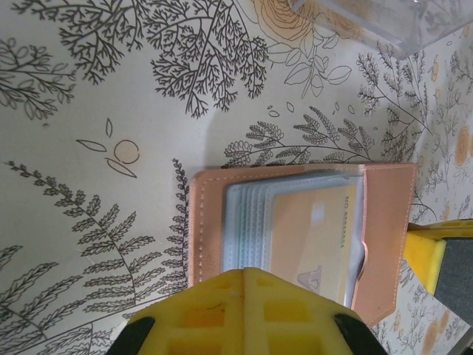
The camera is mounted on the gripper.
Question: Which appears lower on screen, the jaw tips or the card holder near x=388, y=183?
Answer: The jaw tips.

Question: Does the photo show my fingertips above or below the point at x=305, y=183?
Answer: Below.

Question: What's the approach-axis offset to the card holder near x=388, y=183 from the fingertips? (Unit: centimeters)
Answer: 7.0 cm forward.

